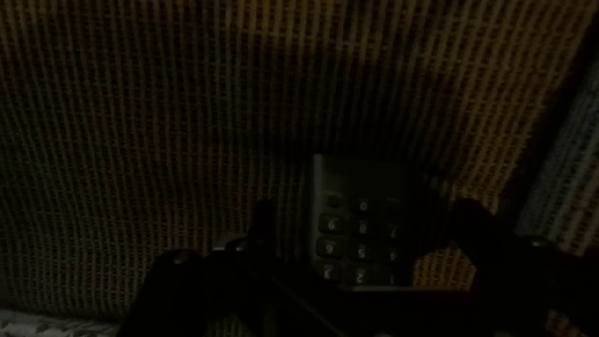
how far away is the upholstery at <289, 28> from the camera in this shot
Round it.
5 inches
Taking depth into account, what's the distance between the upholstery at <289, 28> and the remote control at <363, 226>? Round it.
3 inches
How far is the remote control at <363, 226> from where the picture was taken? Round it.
6 inches
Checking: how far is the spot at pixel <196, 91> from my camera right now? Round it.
6 inches
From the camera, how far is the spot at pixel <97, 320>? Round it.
8 inches
